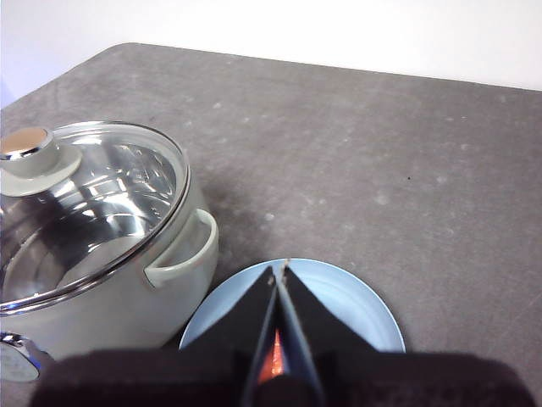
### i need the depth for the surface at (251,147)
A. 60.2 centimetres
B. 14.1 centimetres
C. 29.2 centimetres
A.

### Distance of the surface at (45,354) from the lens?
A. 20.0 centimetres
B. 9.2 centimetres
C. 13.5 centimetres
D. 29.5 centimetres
D.

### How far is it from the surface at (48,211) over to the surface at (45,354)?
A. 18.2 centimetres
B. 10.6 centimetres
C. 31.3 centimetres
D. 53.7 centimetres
A.

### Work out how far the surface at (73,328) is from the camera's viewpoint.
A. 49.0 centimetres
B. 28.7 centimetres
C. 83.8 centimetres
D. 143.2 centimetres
B.

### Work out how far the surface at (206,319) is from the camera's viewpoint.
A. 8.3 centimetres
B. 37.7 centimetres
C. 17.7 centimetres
B.

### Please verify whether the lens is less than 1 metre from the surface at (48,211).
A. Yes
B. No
A.

